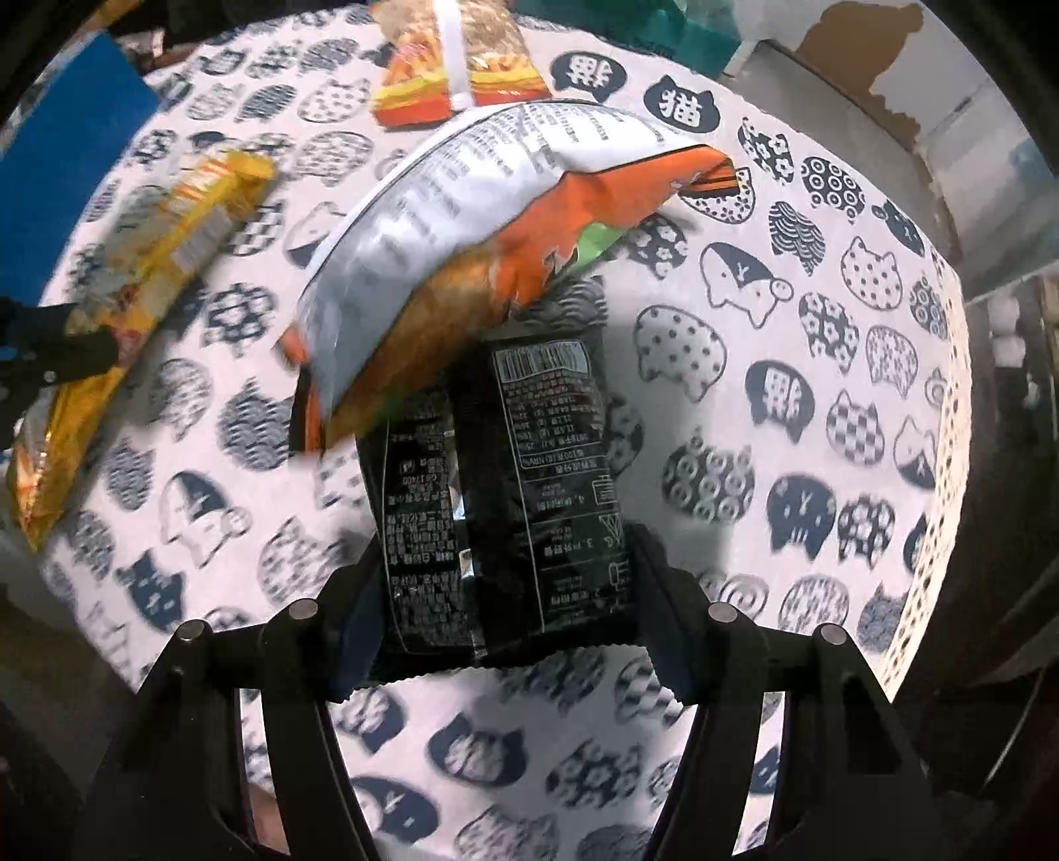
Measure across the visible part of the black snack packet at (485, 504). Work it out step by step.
Physical size ≈ 6.1 cm
Edge pixels: (375, 517), (614, 490)
Size in the image = √((614 − 375)² + (517 − 490)²) = 241 px
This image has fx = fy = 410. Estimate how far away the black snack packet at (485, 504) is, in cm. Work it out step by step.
Distance from the camera = focal length × physical size ÷ size in the image = 410 × 6.1 ÷ 241 = 10.4 cm
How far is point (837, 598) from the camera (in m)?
0.13
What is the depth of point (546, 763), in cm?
12.0
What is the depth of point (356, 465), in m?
0.14
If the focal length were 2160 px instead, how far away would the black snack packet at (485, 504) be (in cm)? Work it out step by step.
Distance from the camera = focal length × physical size ÷ size in the image = 2160 × 6.1 ÷ 241 = 54.7 cm
